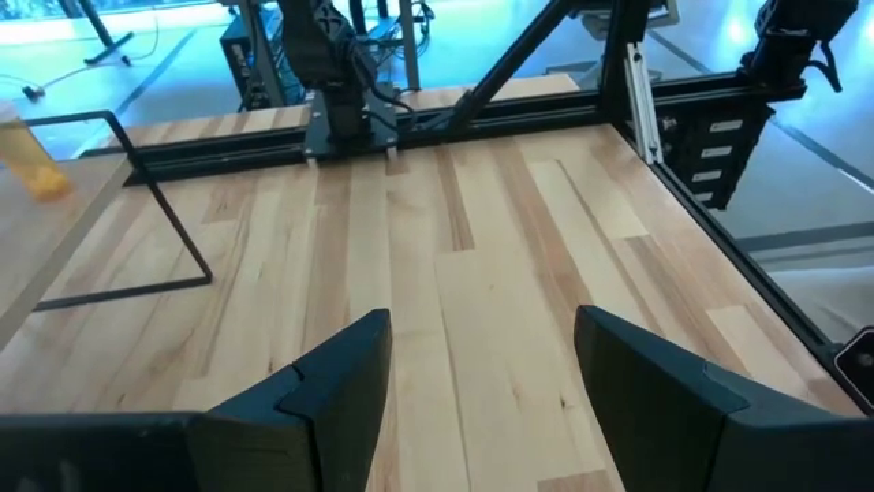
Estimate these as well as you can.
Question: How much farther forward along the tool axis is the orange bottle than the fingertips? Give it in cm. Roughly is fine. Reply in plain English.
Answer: 19 cm.

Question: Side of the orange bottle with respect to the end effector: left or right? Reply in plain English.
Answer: My answer: left.

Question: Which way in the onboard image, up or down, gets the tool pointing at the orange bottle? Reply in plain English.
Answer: Up, toward the orange bottle.

